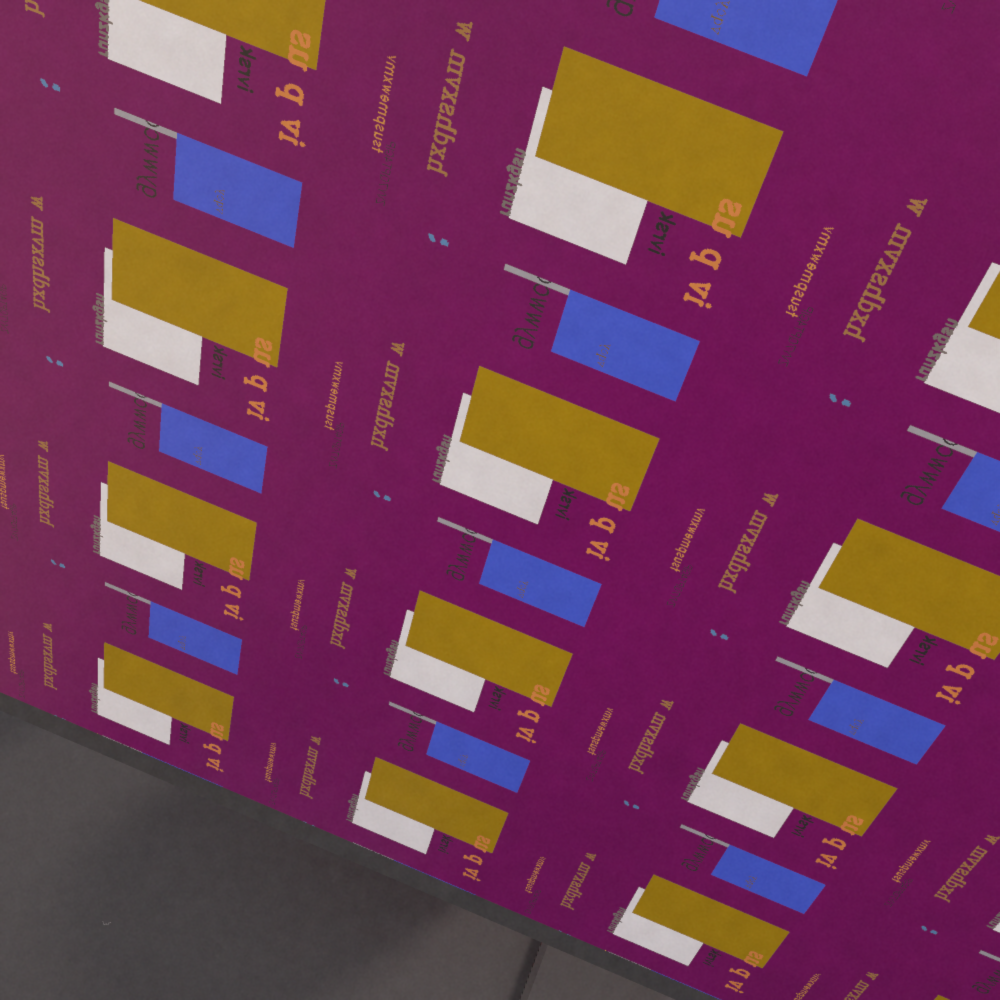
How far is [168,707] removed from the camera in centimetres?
45.2

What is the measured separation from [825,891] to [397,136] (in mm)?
209

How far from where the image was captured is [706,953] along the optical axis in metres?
0.45

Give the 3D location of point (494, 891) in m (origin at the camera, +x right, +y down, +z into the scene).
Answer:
(-0.001, 0.100, 0.463)

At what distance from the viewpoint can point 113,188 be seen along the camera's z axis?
1.055 feet

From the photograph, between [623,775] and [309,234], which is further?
[623,775]

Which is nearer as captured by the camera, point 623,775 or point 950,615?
point 950,615

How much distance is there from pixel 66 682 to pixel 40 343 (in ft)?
0.42

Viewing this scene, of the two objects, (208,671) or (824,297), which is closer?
(824,297)

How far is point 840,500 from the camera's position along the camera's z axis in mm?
315

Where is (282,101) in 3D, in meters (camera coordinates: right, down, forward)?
(-0.035, -0.064, 0.293)

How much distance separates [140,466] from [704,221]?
15.1 centimetres

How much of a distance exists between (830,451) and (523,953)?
0.33 metres

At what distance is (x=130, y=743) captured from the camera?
47.3 centimetres

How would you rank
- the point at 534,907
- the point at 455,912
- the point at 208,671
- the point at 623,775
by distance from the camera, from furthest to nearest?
the point at 455,912
the point at 534,907
the point at 208,671
the point at 623,775

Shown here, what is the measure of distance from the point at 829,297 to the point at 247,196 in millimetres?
101

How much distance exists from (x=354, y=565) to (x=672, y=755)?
0.08 meters

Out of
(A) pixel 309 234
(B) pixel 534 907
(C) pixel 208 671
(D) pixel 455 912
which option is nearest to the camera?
(A) pixel 309 234

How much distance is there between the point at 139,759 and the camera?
1.572ft

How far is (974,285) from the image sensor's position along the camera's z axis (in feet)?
0.89

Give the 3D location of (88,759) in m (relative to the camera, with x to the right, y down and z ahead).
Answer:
(-0.137, 0.086, 0.602)

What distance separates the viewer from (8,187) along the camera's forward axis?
33.1cm

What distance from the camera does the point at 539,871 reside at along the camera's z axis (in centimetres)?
44.7
